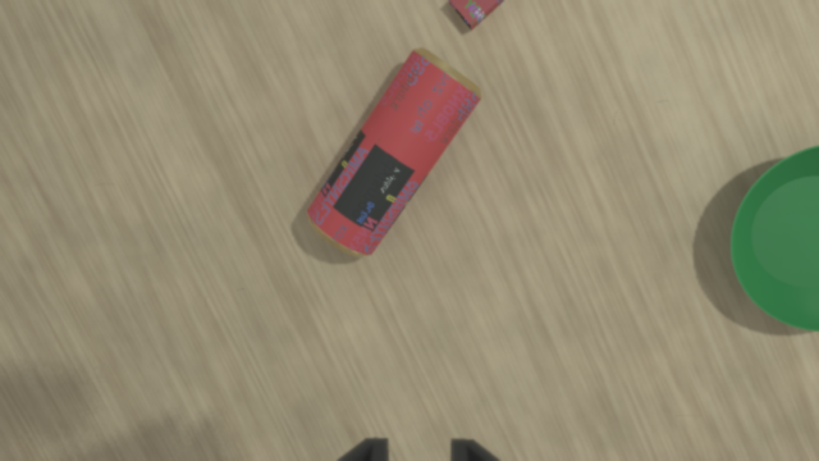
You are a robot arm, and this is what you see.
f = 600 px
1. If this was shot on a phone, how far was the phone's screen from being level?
About 13 degrees
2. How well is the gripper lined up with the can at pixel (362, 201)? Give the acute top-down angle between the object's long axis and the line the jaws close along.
About 55 degrees
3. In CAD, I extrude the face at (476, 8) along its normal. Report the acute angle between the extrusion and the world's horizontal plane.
About 89 degrees
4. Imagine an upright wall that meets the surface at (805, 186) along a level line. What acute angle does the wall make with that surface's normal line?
About 0 degrees
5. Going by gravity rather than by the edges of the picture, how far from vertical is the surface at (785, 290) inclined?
About 46 degrees
